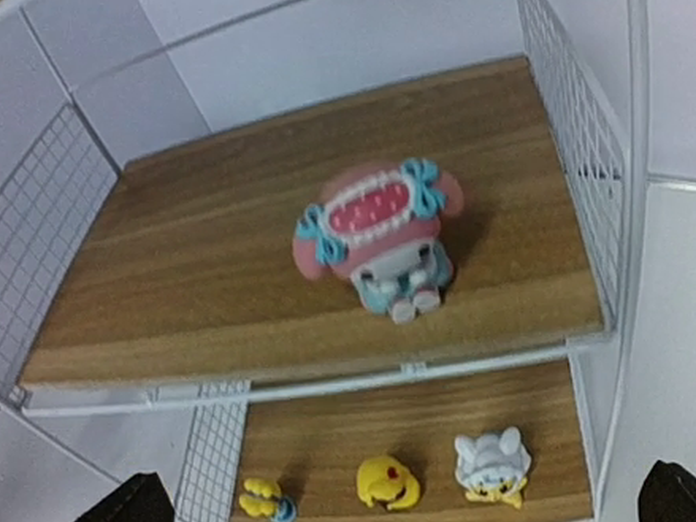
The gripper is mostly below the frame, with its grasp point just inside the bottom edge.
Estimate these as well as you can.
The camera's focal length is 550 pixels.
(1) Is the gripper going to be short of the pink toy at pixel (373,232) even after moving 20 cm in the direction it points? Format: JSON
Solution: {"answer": false}
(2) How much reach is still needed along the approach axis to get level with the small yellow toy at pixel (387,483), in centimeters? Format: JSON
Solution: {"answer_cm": 17.1}
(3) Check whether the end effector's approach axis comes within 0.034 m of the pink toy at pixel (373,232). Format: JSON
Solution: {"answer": true}
